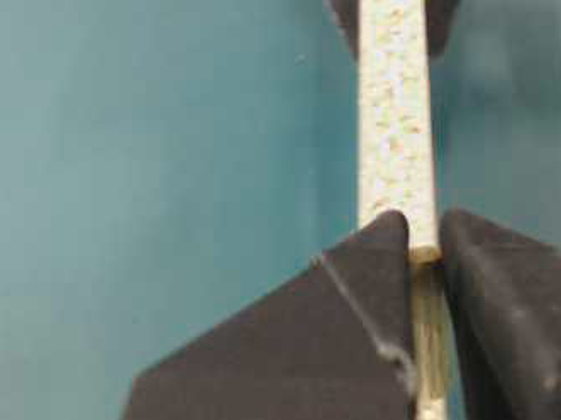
**Which of the spot at (212,314) and the spot at (283,317) is at the greater distance from the camera?
A: the spot at (283,317) B: the spot at (212,314)**
B

**What's the depth to the spot at (161,48)?
A: 9.7 inches B: 14.0 inches C: 20.2 inches**
B

**camera to the spot at (346,271) distance pls
A: 4.6 inches B: 2.5 inches**
A

**Not the pixel distance, the real one: how far is the spot at (283,317) from the spot at (161,48)?
A: 10.4 inches B: 4.9 inches**
A

**If you measured from the camera, would the spot at (314,166) or the spot at (368,417) be closer?
A: the spot at (314,166) B: the spot at (368,417)**
B

**Please report the distance between the lens and the spot at (195,122).
A: 13.0 inches B: 8.9 inches**
A

**Distance between the spot at (368,417) and the spot at (212,314) please
A: 5.3 inches B: 7.9 inches**
B

